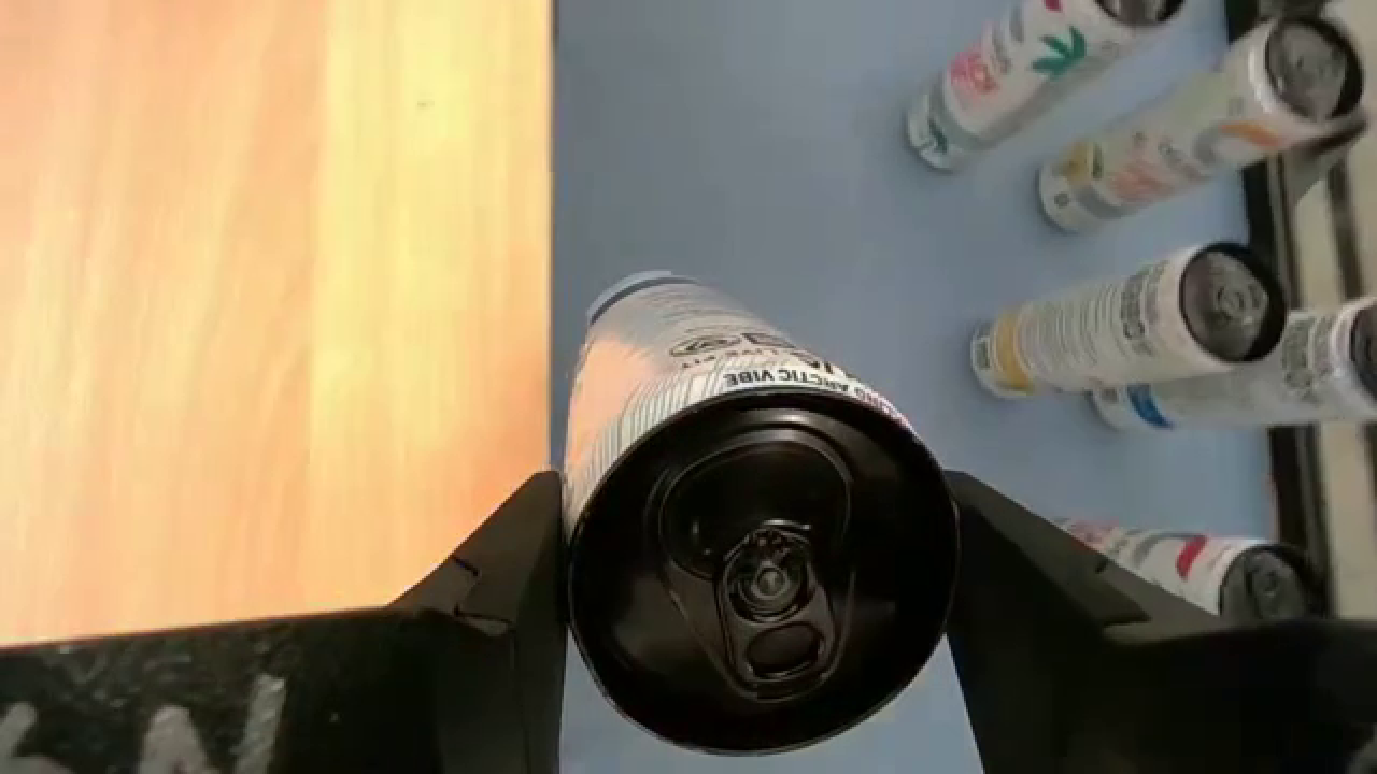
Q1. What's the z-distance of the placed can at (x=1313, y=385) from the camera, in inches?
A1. Around 12.4 in.

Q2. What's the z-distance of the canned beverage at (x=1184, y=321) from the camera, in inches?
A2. Around 11.4 in.

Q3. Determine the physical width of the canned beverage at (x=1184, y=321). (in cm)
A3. Around 4.9 cm.

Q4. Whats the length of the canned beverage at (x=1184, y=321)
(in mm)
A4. Around 151 mm.

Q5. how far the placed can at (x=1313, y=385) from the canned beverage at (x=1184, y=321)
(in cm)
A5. Around 8.4 cm.

